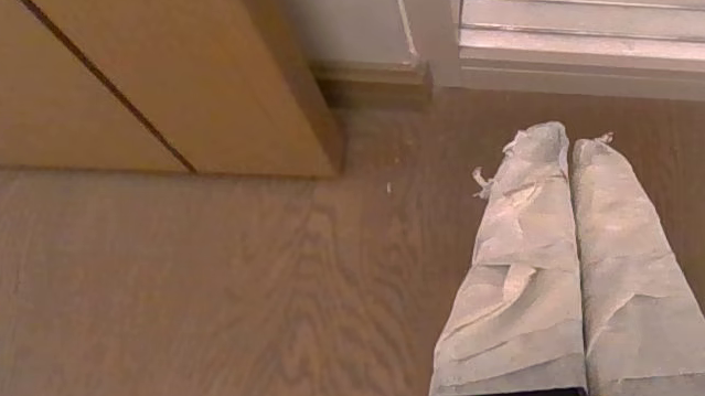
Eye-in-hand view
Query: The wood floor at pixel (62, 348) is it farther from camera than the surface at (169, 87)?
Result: Yes.
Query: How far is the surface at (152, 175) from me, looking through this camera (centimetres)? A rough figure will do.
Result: 85 cm.
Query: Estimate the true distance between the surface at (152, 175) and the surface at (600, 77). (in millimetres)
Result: 509 mm.
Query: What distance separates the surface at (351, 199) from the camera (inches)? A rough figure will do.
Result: 31 in.
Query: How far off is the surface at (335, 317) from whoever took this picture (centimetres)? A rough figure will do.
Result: 74 cm.
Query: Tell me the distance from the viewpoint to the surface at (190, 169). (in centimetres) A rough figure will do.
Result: 80 cm.
